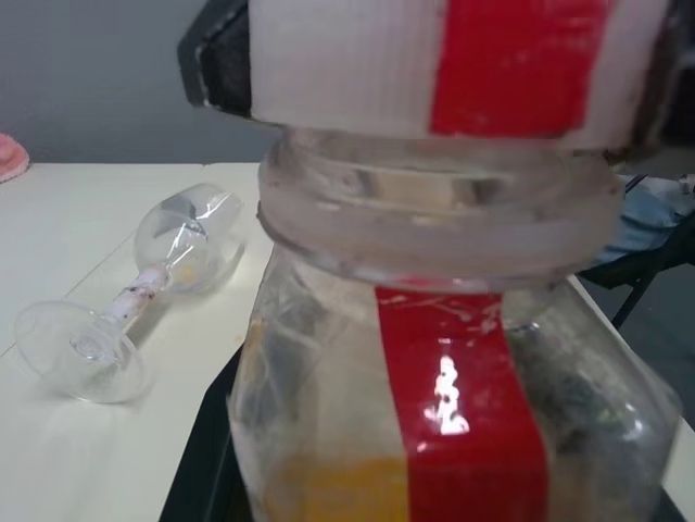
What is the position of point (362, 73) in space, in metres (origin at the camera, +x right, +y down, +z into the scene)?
(0.002, -0.030, 0.066)

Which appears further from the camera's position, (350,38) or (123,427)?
(123,427)

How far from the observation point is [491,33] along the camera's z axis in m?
0.058

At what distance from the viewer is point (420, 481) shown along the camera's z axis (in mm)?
65

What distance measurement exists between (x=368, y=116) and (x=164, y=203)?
28.3 centimetres

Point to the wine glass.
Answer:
(130, 293)

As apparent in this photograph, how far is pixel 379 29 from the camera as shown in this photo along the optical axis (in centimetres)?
6.3

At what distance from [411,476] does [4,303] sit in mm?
373

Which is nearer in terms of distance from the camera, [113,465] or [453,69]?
[453,69]

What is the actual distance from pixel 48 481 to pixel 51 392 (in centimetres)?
6.2

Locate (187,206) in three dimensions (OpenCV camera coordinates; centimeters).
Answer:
(-11.8, -4.2, 31.0)

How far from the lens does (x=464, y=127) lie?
2.38 inches

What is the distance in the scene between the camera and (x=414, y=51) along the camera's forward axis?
0.062 m

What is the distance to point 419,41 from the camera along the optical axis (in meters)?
0.062

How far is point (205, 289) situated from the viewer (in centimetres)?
32.3

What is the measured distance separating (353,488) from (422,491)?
0.035 feet

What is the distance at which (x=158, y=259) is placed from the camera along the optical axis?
29.5 cm

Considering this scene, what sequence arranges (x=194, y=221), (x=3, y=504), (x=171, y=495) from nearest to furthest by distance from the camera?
1. (x=171, y=495)
2. (x=3, y=504)
3. (x=194, y=221)
